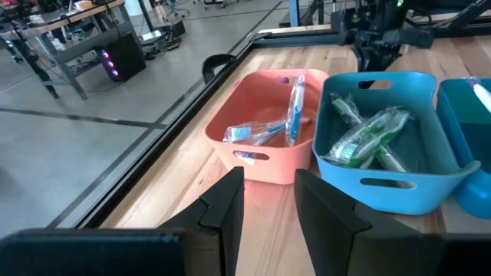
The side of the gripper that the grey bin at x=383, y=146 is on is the right.
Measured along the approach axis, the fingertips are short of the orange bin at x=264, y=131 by 9 inches.
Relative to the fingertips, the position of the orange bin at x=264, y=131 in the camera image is higher.
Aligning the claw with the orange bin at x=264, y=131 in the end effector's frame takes 1 inch right and 2 inches down.
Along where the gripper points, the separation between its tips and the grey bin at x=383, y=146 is 8 inches.
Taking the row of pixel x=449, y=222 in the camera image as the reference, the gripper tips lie above it.
